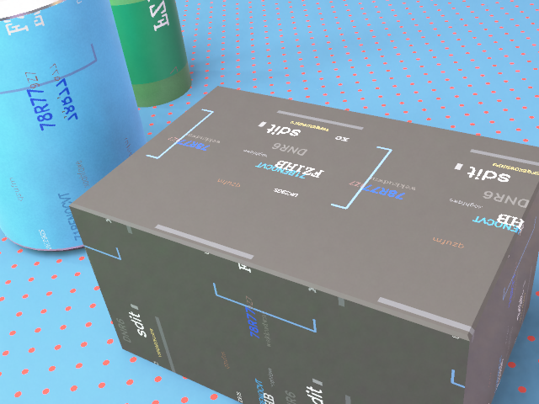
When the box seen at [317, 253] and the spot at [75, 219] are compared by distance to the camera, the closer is the box seen at [317, 253].
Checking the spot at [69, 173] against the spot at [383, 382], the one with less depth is the spot at [383, 382].
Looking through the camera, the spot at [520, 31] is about 41.1 centimeters away.
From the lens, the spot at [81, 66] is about 24.7 centimeters away.
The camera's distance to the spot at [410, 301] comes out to 15.4 centimeters.
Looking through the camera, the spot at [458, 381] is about 15.4 centimeters away.
